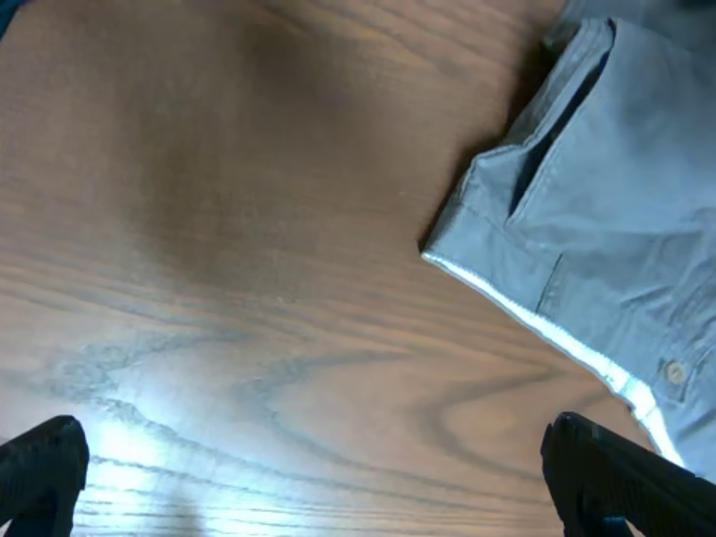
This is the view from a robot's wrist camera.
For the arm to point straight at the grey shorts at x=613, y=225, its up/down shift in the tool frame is 1.9 in down.
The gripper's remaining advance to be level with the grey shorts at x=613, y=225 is 9.7 in.
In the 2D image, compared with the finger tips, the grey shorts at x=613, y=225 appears higher.
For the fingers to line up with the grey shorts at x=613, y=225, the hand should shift 8.2 in right.
